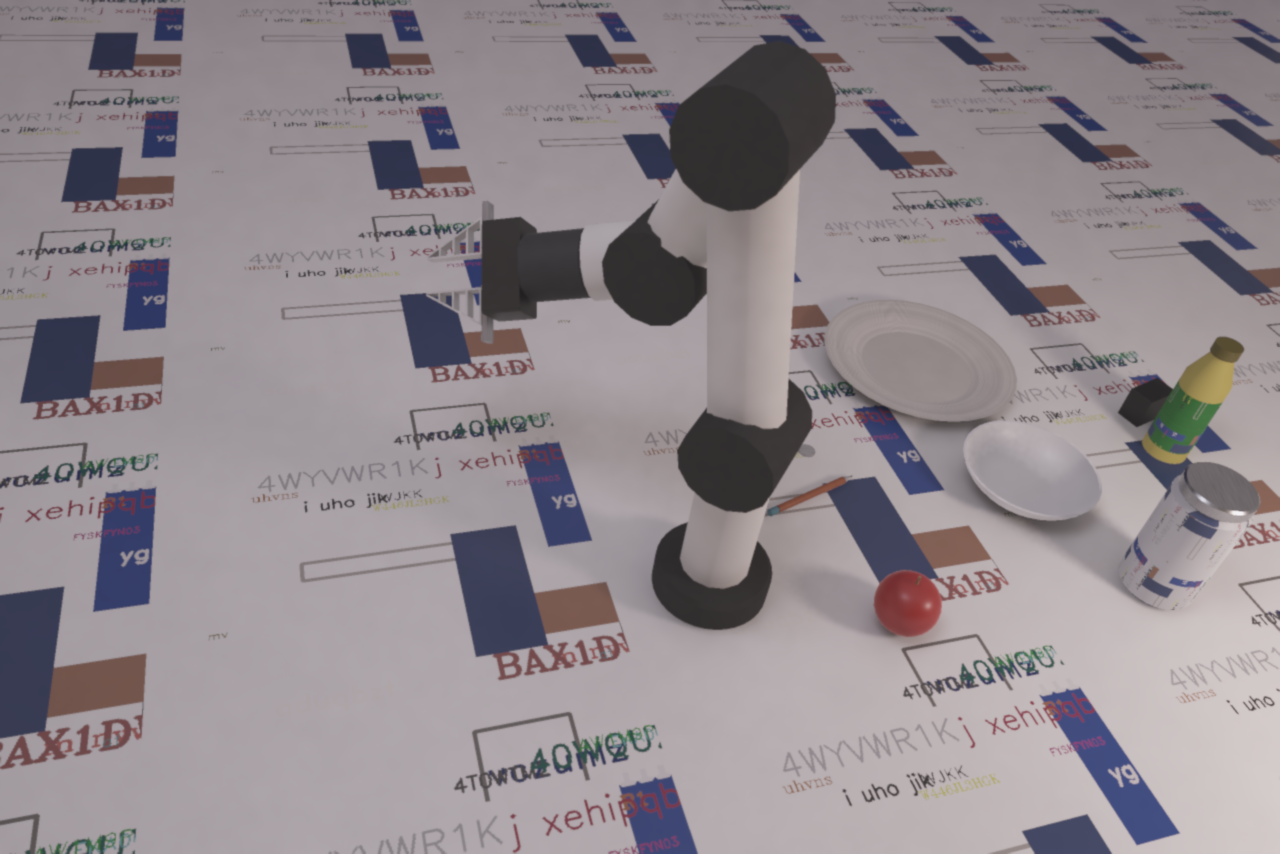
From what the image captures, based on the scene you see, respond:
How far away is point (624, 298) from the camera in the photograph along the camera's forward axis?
0.84m

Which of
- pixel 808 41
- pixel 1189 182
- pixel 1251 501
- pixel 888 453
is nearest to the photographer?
pixel 1251 501

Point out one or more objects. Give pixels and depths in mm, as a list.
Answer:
- plate (920, 360): 1281 mm
- bowl (1031, 470): 1151 mm

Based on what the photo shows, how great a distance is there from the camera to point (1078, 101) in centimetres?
197.8

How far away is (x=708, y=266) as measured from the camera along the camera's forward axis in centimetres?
74.6

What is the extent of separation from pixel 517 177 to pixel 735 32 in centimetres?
76.3

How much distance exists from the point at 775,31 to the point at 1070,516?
4.420 ft

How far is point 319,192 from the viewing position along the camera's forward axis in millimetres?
1411

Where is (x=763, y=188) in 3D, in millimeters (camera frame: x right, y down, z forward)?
(79, -153, 661)

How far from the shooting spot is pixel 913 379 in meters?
1.25

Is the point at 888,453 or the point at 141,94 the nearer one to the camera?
the point at 888,453

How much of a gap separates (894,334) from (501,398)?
0.52 m

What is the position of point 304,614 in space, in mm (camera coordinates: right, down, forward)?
(-294, 164, 898)

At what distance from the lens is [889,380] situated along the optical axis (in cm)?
124.3

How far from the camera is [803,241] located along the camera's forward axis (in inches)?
57.80

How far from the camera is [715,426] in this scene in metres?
0.80

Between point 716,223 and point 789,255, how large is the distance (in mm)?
58

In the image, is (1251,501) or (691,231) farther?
(1251,501)
